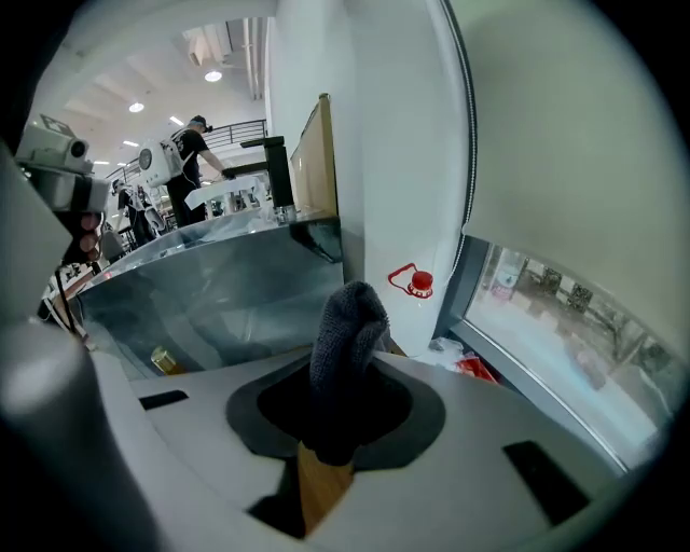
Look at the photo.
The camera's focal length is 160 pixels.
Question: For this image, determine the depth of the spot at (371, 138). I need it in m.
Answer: about 0.165 metres

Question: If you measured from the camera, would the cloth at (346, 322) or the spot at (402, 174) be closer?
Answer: the cloth at (346, 322)

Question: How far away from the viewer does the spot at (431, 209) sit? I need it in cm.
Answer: about 25.0 centimetres

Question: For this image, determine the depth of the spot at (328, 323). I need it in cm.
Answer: about 7.8 centimetres

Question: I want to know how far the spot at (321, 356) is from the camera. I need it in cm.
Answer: about 7.3 centimetres

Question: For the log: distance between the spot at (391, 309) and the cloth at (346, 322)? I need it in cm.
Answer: about 24.1 centimetres

